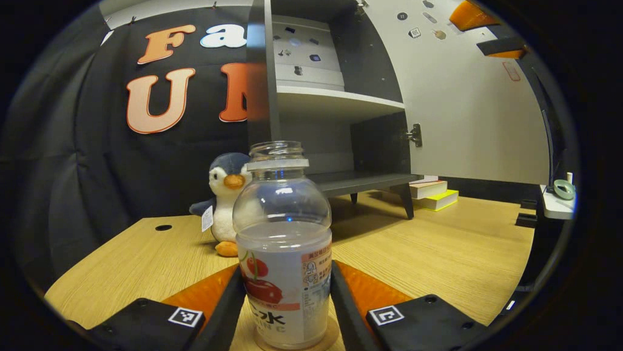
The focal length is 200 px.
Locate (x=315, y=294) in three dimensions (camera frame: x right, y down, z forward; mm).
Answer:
(5, 82, 98)

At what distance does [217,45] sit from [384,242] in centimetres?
104.8

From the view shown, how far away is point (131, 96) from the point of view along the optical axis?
0.46m

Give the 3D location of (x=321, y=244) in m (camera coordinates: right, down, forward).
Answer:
(0.006, 0.043, 0.101)

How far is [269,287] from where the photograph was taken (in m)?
0.09

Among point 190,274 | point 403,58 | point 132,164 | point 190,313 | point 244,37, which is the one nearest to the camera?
point 190,313

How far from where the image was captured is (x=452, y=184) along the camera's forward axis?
0.59m

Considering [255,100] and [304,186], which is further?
[255,100]

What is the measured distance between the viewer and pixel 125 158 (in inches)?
19.27

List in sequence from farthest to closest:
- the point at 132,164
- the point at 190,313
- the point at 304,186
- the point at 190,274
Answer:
the point at 132,164 → the point at 190,274 → the point at 304,186 → the point at 190,313

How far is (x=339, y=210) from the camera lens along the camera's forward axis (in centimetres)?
61.5

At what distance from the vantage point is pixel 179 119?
1.884 feet

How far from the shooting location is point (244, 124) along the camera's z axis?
673 mm

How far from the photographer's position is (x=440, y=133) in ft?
1.16

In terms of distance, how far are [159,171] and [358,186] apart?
679 millimetres

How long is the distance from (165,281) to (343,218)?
466 mm

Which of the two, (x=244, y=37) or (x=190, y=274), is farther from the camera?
(x=244, y=37)

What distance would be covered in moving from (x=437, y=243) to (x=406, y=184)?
0.18 m

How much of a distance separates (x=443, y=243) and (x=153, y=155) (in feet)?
3.05

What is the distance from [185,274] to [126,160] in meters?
0.62

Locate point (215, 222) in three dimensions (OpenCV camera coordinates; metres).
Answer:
(-0.186, 0.106, 0.335)

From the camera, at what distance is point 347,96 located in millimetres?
347

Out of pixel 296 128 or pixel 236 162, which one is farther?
pixel 296 128
